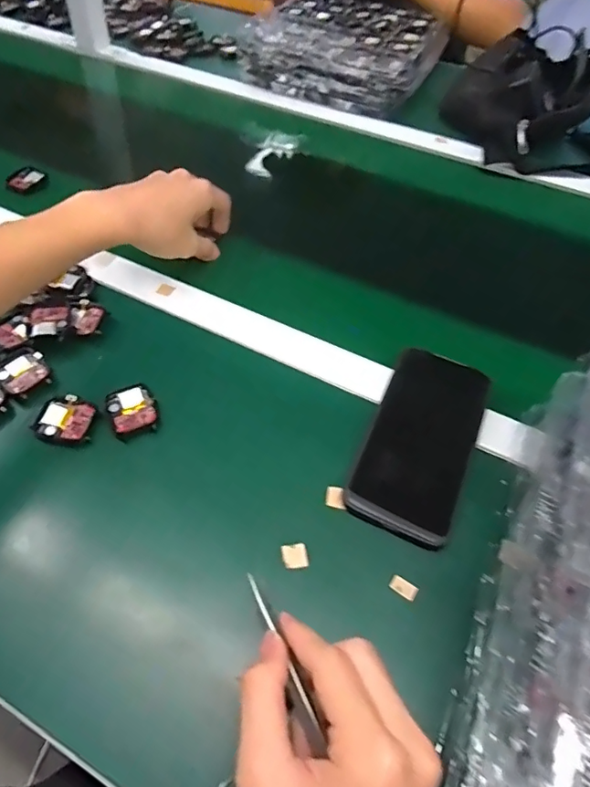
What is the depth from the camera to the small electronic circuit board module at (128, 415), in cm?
41.3
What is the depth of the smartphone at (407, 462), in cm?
39.2
